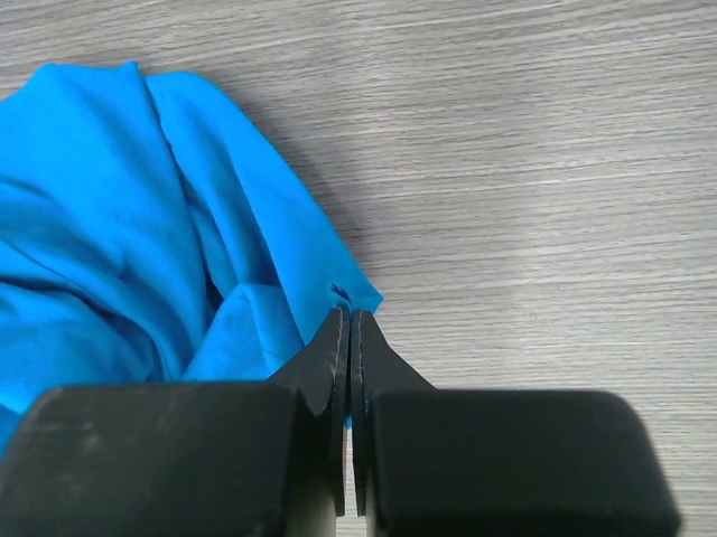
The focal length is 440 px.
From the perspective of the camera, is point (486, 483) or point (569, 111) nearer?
point (486, 483)

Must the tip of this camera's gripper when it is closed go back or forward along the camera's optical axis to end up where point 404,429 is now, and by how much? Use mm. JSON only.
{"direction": "back", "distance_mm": 116}

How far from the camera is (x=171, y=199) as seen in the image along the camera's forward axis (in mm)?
195

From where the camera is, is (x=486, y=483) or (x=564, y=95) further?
(x=564, y=95)

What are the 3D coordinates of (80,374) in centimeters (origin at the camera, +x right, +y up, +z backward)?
(-11.7, -4.4, -18.1)

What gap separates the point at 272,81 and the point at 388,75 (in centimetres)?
5.3

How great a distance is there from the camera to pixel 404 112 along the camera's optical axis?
0.197 metres

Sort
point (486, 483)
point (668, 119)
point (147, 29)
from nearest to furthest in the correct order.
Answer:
point (486, 483) < point (668, 119) < point (147, 29)

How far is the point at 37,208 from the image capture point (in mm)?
195

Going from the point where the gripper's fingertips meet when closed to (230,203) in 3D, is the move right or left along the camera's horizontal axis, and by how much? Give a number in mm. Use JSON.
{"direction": "left", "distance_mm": 54}

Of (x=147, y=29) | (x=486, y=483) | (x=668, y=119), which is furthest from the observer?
(x=147, y=29)

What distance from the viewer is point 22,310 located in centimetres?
18.5

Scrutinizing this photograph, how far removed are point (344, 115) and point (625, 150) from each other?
12.4 centimetres

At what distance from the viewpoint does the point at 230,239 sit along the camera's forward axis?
190 mm

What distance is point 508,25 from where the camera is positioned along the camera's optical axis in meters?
0.185

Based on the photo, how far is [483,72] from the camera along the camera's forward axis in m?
0.189

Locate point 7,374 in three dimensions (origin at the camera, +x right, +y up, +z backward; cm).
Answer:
(-14.3, -4.3, -17.5)

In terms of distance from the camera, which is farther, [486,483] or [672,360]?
[672,360]

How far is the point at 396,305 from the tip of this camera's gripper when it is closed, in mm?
67

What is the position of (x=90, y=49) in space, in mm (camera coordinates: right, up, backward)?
(-131, 106, -211)

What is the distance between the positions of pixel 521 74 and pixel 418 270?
0.097m

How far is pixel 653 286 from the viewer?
195 millimetres

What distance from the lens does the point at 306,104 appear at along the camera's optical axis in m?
0.202

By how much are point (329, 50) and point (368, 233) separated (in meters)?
0.084

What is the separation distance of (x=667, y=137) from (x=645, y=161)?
0.013 meters

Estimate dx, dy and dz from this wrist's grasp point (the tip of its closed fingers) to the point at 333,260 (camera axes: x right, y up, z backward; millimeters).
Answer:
(-8, 21, -26)

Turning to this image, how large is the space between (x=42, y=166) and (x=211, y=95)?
3.29 inches
